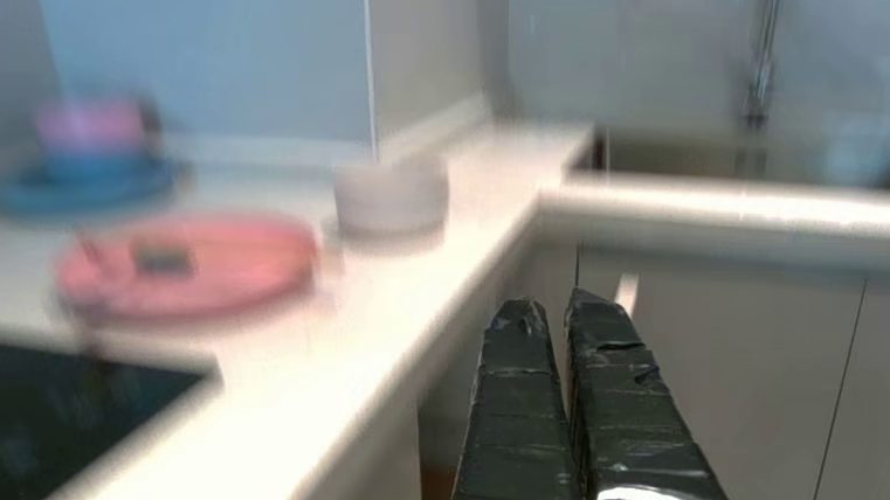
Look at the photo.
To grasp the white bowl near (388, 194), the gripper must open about 6.3 cm.
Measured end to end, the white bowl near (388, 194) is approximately 10.5 cm.
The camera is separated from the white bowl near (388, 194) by 69.2 cm.
